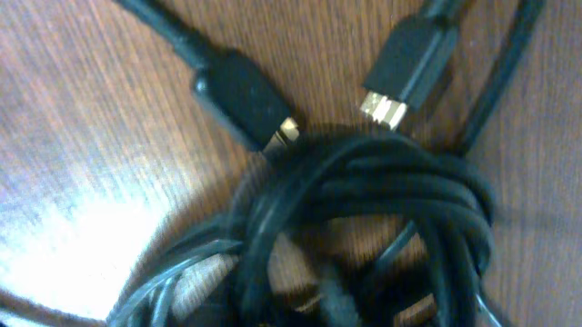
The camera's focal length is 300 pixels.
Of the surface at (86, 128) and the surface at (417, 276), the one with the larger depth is the surface at (417, 276).
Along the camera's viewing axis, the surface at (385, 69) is eight centimetres out.
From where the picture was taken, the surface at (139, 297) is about nine centimetres away.
